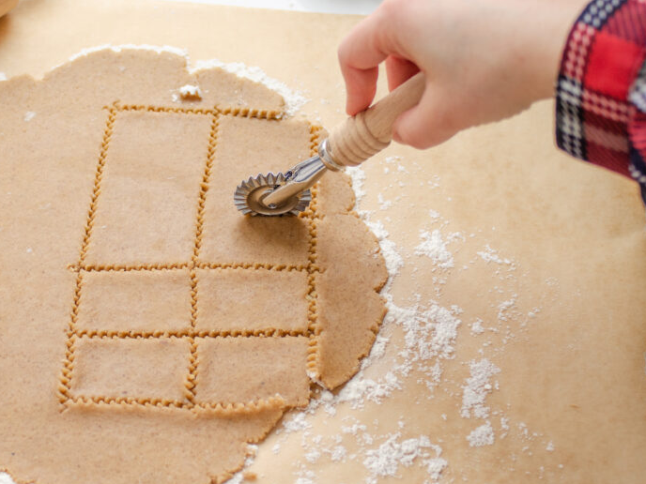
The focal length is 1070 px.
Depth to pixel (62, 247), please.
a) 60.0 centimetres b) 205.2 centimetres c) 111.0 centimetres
a
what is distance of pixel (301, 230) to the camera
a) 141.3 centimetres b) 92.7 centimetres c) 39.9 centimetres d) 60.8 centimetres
d
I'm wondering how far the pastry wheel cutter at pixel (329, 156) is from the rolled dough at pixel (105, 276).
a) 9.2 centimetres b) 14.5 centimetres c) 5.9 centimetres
b
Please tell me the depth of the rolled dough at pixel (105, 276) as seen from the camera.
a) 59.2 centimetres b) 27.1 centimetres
a
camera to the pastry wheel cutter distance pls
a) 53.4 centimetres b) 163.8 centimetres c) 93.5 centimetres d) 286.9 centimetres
a
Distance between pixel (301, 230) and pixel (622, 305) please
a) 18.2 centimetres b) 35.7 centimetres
a
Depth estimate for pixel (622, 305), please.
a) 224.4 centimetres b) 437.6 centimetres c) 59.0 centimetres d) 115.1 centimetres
c
